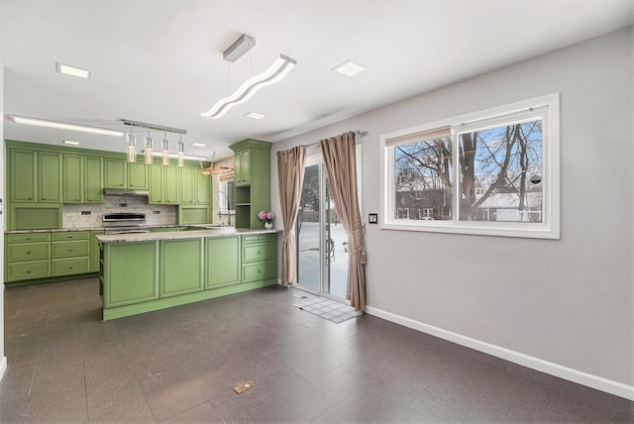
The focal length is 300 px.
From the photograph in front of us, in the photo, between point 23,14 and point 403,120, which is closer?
point 23,14

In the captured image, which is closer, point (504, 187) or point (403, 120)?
point (504, 187)

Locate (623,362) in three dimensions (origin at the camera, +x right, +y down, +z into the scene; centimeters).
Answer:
(213, 104, 207)

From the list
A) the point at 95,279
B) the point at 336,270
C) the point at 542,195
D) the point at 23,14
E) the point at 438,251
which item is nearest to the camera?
the point at 23,14

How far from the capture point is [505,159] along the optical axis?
2.73 meters

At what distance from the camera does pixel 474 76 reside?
2795 millimetres

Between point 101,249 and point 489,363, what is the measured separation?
4.34 metres

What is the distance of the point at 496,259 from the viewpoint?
267 cm

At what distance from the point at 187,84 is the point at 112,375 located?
8.70 feet

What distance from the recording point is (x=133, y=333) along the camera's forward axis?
3.12 metres

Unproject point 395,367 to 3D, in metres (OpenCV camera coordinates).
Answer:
(0.65, 1.27, 2.45)

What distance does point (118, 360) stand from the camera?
255cm

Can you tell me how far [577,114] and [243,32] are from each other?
8.34 ft

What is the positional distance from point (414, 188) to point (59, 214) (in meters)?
6.46

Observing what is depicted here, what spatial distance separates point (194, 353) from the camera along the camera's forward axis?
2.70m

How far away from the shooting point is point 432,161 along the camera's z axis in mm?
3305

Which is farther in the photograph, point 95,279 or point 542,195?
point 95,279

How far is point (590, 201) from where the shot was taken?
2.19 meters

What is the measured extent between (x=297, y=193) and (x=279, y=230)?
2.72 feet

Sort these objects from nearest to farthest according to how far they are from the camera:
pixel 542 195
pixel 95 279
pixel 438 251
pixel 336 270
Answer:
1. pixel 542 195
2. pixel 438 251
3. pixel 336 270
4. pixel 95 279

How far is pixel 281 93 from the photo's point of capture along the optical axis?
3260 millimetres

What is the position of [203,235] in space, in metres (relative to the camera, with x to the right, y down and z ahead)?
(-1.64, 0.34, 4.32)

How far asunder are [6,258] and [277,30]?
19.8 ft
